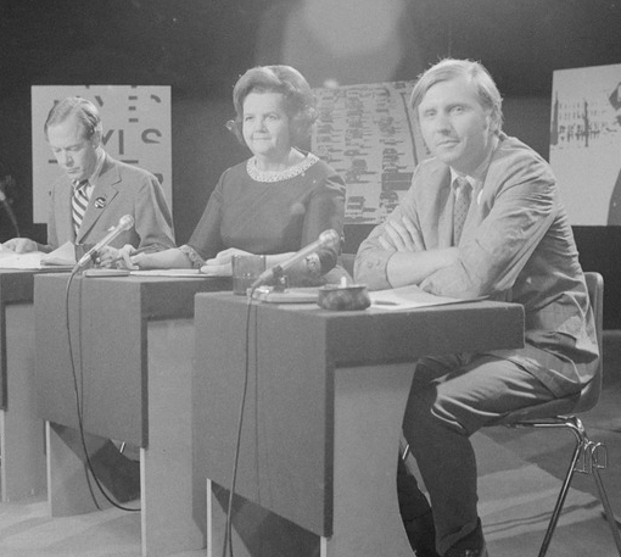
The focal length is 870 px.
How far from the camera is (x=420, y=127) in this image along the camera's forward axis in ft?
7.25

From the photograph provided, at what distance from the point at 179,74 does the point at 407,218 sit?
2.26 ft

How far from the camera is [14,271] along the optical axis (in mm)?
2377

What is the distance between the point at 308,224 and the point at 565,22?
83cm

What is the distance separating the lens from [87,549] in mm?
2326

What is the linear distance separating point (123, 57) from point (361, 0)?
62cm

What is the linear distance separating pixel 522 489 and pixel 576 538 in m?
0.19

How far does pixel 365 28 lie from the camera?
2.17m

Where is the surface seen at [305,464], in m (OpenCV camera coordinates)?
(-0.01, 0.44, 2.05)

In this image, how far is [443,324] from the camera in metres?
2.07

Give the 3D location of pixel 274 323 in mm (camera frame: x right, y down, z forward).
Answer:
(-86, 108, 2066)

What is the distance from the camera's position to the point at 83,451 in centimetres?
250

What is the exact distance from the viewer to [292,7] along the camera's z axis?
2.19 m

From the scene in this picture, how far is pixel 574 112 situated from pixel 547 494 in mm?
965

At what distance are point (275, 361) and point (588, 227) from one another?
0.87 metres

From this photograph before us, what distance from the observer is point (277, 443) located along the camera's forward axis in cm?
210

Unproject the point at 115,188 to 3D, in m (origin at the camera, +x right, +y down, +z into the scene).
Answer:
(-0.52, -0.24, 2.29)

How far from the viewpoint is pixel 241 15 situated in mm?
2200
